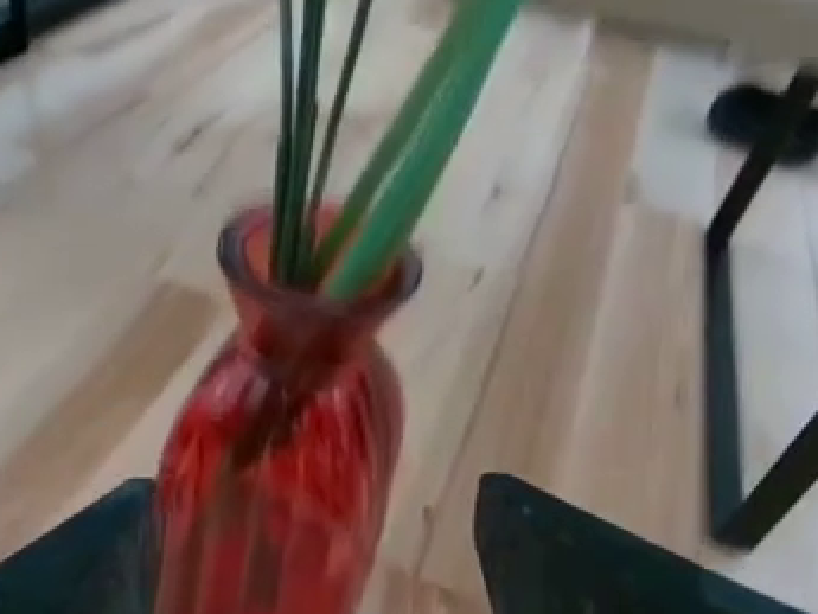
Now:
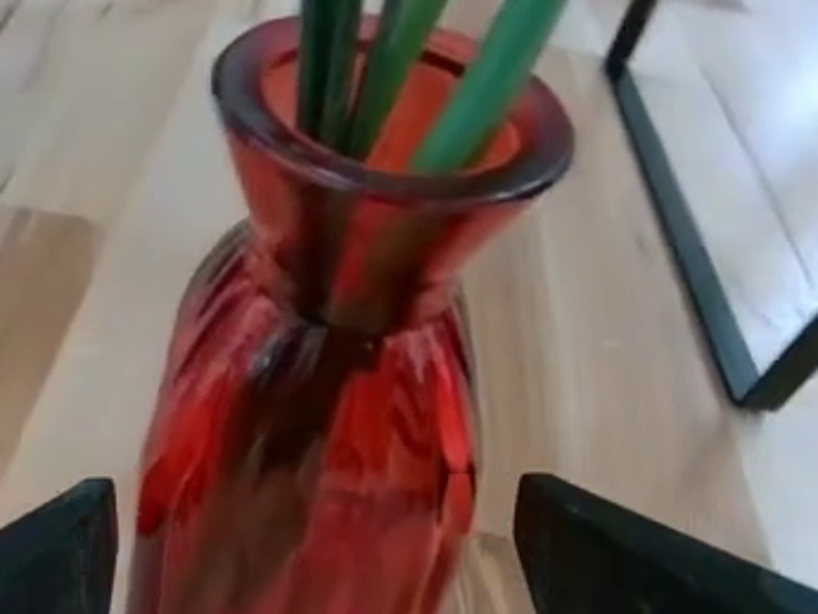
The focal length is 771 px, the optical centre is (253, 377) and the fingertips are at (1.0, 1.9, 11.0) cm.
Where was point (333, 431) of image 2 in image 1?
[274, 451]
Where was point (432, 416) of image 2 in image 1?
[345, 451]
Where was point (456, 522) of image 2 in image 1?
[366, 534]
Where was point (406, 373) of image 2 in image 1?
[329, 419]
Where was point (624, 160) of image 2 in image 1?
[695, 323]
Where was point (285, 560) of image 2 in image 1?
[246, 545]
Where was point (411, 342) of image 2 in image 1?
[324, 405]
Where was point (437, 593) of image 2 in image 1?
[356, 590]
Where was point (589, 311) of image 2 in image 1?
[606, 444]
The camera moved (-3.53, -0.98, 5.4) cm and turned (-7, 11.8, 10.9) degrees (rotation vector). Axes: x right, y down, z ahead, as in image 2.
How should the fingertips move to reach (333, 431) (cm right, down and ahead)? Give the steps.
In image 1: (274, 451)
Lens distortion: small
Corrected for the turn = (274, 451) rotated by (7, -11.8, -10.9) degrees = (120, 367)
Disparity in x = 120 - 333 = -213 px
Pixels from centre = 120 - 253 = -133 px
Depth = (focal length * move right - pixels from centre * move ahead) / disparity = (771 * (-3.53) - (-133) * 5.4) / (-213) = (-2721.63 - (-718.2)) / (-213) = -2003.43 / (-213) = 9.4 cm
Right of the camera = (x - centre x) * depth / focal length = (333 - 253) * 9.4 / 771 = 1.0 cm
Down from the camera = (y - centre y) * depth / focal length = (431 - 377) * 9.4 / 771 = 0.7 cm
From the fingertips = (right, down, depth) - fingertips = (1.0, 0.7, 9.4) - (1.0, 1.9, 11.0) = (0.0, -1.2, -1.6) cm
Between the fingers? maybe
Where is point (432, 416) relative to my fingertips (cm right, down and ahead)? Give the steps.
In image 1: (345, 451)
Lens distortion: small
Corrected for the turn = (345, 451) rotated by (7, -11.8, -10.9) degrees = (190, 353)
Disparity in x = 190 - 432 = -242 px
Pixels from centre = 190 - 253 = -63 px
Depth = (focal length * move right - pixels from centre * move ahead) / disparity = (771 * (-3.53) - (-63) * 5.4) / (-242) = (-2721.63 - (-340.2)) / (-242) = -2381.43 / (-242) = 9.8 cm
Right of the camera = (x - centre x) * depth / focal length = (432 - 253) * 9.8 / 771 = 2.3 cm
Down from the camera = (y - centre y) * depth / focal length = (416 - 377) * 9.8 / 771 = 0.5 cm
From the fingertips = (right, down, depth) - fingertips = (2.3, 0.5, 9.8) - (1.0, 1.9, 11.0) = (1.3, -1.4, -1.2) cm
Between the fingers? maybe
